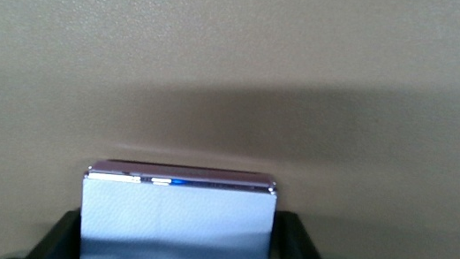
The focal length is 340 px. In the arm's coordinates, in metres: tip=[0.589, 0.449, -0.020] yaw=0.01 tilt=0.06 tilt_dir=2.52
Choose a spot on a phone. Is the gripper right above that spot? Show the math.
Phone: pixel (178, 238)
Spot straight below the gripper: (186, 222)
Offset right in the image ≈ 0.000 m
Offset up in the image ≈ 0.007 m (as if seen from straight overhead; perspective puts the point's pixel below the landing spot)
Image right, in the arm's axes = (cos(yaw), sin(yaw)) = (cos(0.01), sin(0.01)) = (1.000, 0.010)
Image up, in the arm's axes = (-sin(yaw), cos(yaw)) = (-0.010, 1.000)
Move = offset right × image right + offset up × image up = 0.000 × (1.000, 0.010) + 0.007 × (-0.010, 1.000) = (0.000, 0.007) m
Goal = tip + move = (0.589, 0.449) + (0.000, 0.007) = (0.589, 0.456) m
Distance to move = √(0.000² + 0.007²) = 0.007 m
Lined up (within 0.02 m)? 0.007 < 0.02, so yes
